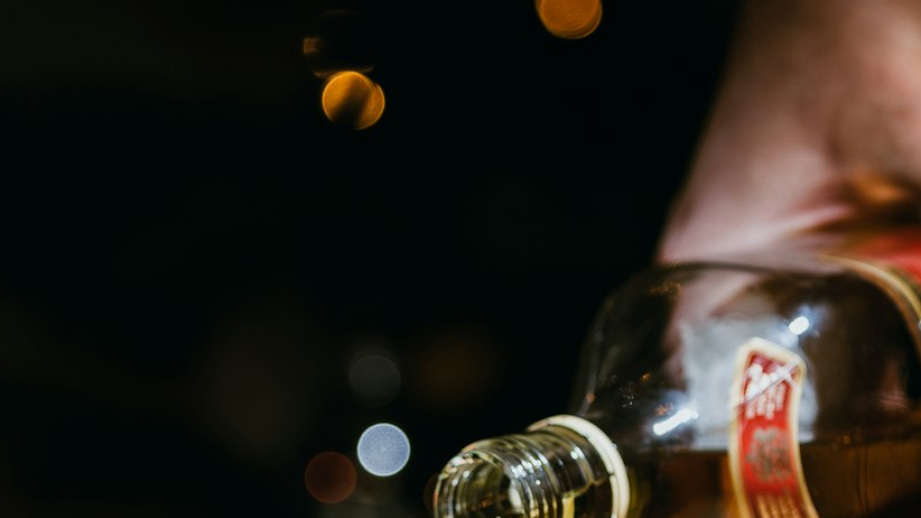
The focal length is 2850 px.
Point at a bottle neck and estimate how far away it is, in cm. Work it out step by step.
Position in the image: (536, 495)
Edge pixels: (434, 510), (629, 480)
Size in pixels = sqrt((629 - 434)^2 + (510 - 480)^2) = 197 px
Real size ≈ 4.3 cm
Depth = focal length * real size / size in pixels = 2850 * 4.3 / 197 = 62.2 cm
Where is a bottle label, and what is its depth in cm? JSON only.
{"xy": [770, 451], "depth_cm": 64.6}
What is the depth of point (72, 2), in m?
0.843
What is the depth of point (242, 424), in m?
0.872
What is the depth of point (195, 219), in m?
0.858
